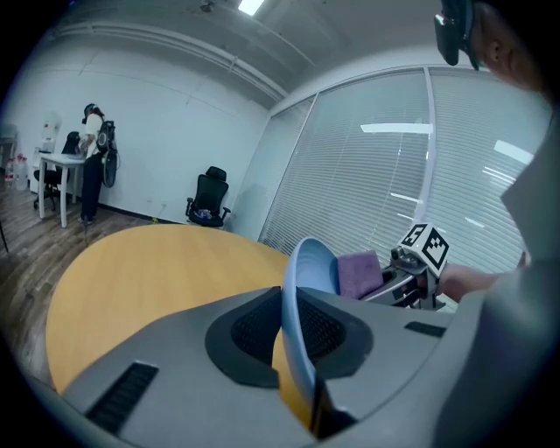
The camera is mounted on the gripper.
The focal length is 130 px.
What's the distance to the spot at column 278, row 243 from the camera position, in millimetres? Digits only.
1130
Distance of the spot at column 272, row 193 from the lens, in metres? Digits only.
1.368
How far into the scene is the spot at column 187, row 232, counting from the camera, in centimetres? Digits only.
57.4
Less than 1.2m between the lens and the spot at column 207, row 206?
No.
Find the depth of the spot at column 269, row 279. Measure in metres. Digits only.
0.520
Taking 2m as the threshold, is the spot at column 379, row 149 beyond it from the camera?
No.
